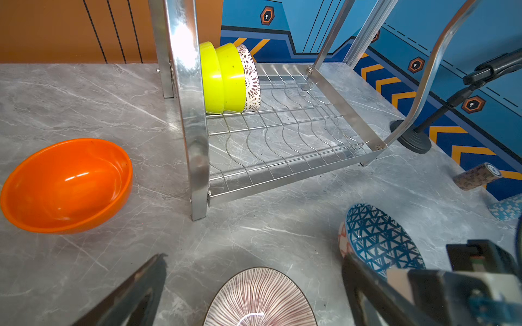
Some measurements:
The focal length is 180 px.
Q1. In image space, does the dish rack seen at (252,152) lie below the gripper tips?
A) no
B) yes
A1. A) no

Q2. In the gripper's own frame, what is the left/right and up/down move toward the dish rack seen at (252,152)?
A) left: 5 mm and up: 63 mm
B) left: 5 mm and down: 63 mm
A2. B) left: 5 mm and down: 63 mm

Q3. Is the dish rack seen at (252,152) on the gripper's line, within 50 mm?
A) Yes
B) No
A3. B) No

